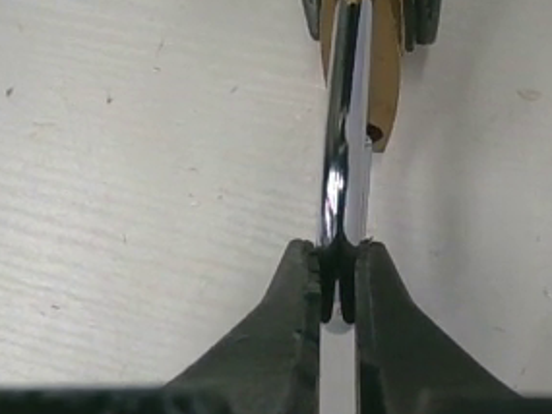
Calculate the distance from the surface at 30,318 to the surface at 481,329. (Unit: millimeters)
Approximately 126mm.

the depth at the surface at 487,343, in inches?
Roughly 8.2in from the viewpoint.

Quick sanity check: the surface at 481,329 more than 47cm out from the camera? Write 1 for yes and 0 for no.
0

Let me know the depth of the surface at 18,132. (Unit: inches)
Approximately 8.8in.

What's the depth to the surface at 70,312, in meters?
It's roughly 0.218m from the lens.

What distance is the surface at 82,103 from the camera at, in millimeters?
About 224mm.

